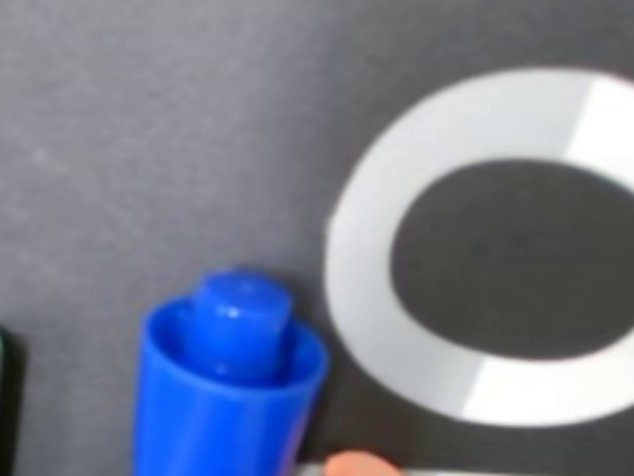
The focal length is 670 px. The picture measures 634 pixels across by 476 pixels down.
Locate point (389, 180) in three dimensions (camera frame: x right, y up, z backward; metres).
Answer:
(0.007, 0.006, -0.068)

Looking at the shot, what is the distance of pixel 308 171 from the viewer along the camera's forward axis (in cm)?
6.8

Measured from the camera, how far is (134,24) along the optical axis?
0.063 metres

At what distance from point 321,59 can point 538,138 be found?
0.021m

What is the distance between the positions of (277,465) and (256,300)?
0.016 metres

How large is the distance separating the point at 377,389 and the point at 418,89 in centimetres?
3.3

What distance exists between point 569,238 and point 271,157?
0.030m

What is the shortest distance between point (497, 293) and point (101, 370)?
0.044 meters

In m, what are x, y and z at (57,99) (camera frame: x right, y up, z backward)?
(-0.026, 0.014, -0.065)

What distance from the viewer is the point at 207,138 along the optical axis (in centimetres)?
6.6

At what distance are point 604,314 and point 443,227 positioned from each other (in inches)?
0.74

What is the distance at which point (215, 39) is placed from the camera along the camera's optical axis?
63mm

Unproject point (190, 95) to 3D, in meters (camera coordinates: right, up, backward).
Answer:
(-0.012, 0.014, -0.065)

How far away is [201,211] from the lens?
69mm

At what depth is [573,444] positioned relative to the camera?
7.8 centimetres

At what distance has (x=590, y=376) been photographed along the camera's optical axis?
7.5cm

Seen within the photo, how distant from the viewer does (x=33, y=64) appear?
64 mm

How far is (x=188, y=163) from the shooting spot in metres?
0.067
